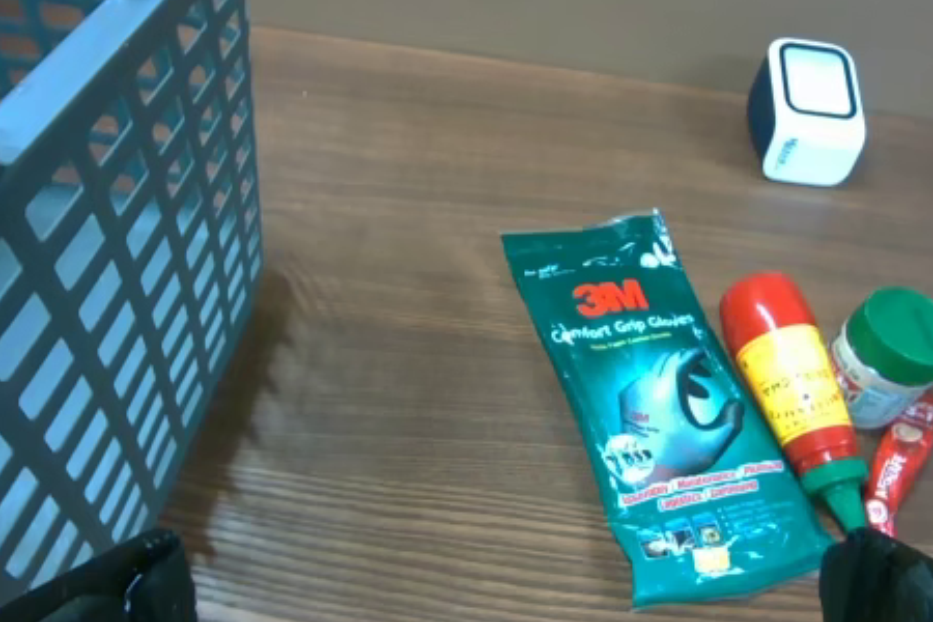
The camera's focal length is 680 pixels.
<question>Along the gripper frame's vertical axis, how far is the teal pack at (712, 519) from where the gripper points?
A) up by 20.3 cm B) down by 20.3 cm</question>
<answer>B</answer>
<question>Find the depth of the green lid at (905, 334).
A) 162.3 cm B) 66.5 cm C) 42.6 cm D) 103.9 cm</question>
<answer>C</answer>
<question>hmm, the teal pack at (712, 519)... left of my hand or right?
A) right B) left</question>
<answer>A</answer>
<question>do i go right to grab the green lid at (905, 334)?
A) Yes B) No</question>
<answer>A</answer>
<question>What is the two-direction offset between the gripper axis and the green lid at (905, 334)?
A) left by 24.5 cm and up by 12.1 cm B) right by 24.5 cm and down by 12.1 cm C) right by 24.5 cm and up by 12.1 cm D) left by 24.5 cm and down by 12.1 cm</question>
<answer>B</answer>
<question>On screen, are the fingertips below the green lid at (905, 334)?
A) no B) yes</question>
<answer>B</answer>
